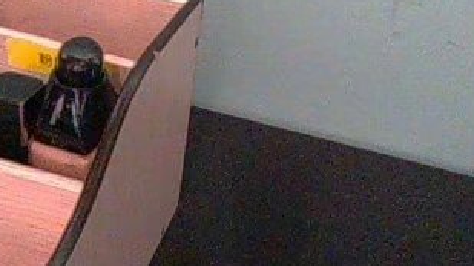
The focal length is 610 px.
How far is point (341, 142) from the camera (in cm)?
46.9
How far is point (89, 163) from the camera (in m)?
0.23
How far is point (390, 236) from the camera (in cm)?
38.5
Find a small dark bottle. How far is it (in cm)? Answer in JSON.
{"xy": [80, 96], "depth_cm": 22.7}
